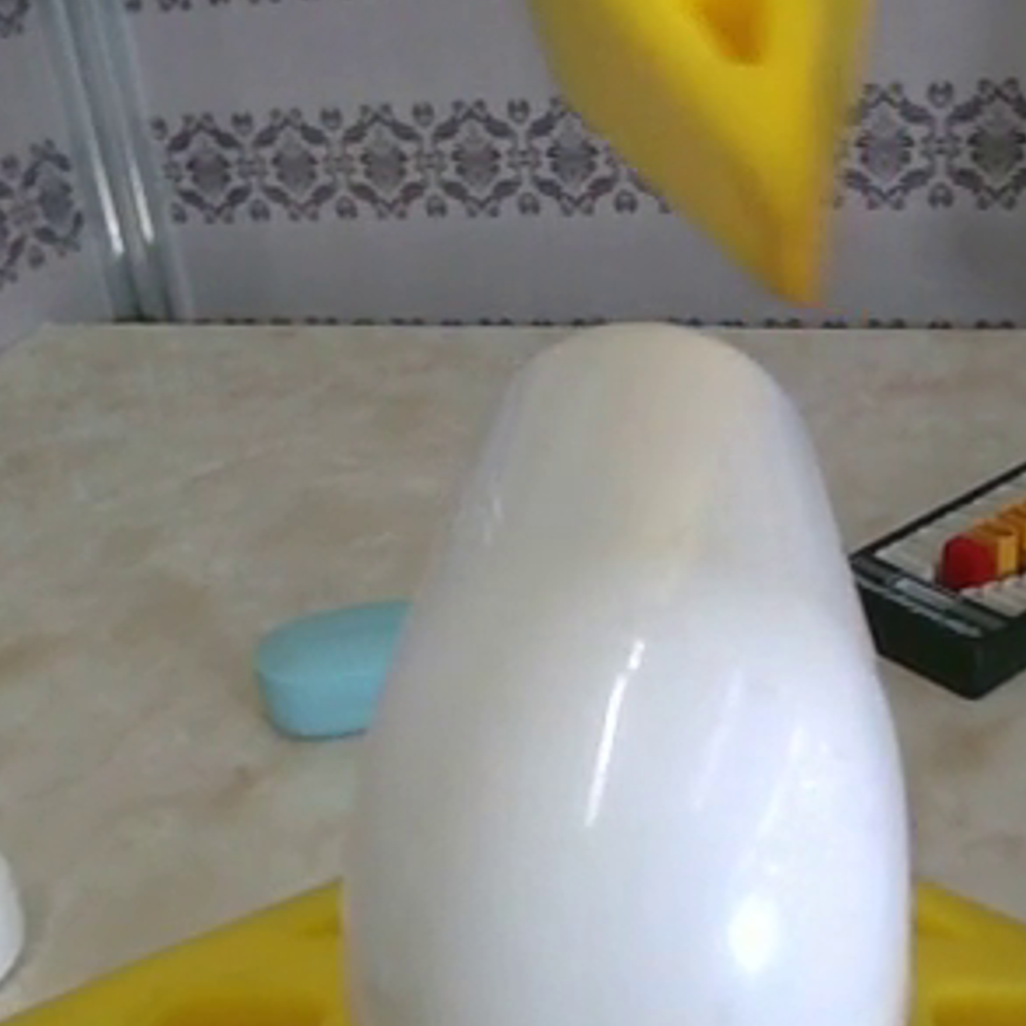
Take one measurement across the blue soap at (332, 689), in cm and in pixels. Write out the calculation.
Physical span ≈ 4.0 cm
Opposite edges: (332, 611), (332, 737)
Apparent span = 737 - 611 = 126 px
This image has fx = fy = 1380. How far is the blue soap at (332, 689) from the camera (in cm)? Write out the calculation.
Distance = focal length · physical span / apparent span = 1380 · 4.0 / 126 = 43.8 cm
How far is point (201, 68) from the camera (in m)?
0.84
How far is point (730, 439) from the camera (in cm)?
7.5
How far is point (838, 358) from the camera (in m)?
0.67
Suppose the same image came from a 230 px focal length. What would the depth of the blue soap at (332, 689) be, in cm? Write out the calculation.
Distance = focal length · physical span / apparent span = 230 · 4.0 / 126 = 7.3 cm
